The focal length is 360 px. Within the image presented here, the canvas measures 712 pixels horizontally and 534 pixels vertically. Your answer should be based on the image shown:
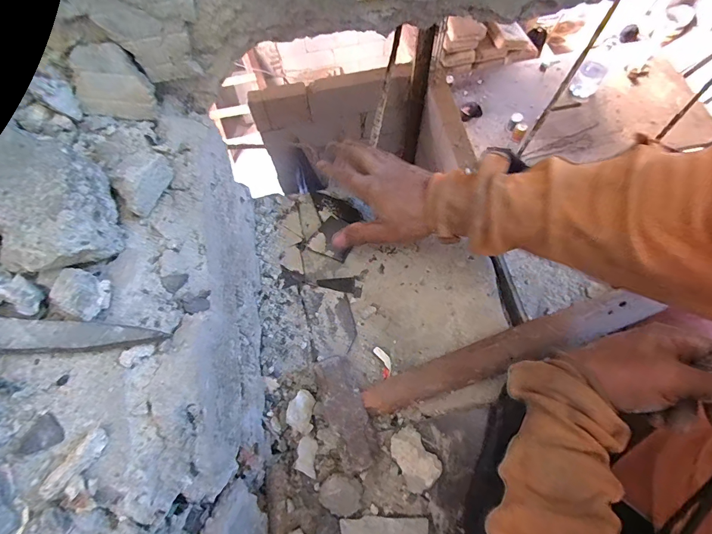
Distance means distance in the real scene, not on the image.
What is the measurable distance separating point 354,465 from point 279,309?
17.2 cm

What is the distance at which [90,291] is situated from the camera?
20.3 centimetres

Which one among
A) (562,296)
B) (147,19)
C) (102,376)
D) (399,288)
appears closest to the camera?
(102,376)

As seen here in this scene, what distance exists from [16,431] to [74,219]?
0.117m

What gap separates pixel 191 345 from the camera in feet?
0.698

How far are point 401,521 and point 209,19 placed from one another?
1.386 feet

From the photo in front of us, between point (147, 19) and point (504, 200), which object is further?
point (504, 200)

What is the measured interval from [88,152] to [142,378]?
0.580 feet

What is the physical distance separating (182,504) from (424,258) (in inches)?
12.43

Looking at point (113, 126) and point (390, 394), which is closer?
point (113, 126)

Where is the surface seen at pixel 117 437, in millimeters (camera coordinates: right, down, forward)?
(-126, 90, 188)

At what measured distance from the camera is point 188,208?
0.254m

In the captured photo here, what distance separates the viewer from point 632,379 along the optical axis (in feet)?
0.861

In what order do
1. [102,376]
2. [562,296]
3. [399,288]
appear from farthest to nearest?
1. [562,296]
2. [399,288]
3. [102,376]

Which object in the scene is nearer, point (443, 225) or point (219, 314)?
point (219, 314)

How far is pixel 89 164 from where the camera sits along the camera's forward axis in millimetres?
222

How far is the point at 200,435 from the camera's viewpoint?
20.1 centimetres

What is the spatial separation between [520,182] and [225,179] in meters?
0.258

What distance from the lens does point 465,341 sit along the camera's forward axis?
1.255 ft

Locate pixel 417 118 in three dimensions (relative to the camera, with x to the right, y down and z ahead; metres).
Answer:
(0.365, -0.879, 2.107)

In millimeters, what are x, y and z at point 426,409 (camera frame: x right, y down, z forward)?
(71, 144, 359)

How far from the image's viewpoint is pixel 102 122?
0.272m

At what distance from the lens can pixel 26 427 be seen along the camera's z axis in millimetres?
190
